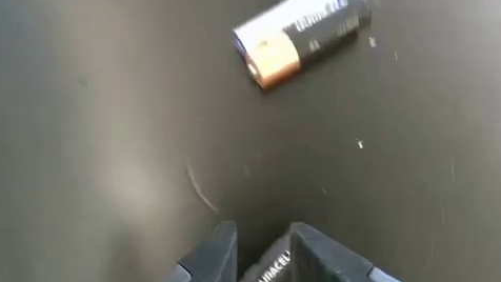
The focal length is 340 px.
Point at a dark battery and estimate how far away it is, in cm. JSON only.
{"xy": [277, 57], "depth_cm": 12.0}
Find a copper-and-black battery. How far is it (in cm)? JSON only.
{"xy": [312, 20], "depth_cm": 12.1}
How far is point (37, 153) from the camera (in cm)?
13.4
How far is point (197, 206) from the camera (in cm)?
13.0
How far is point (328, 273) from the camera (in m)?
0.073
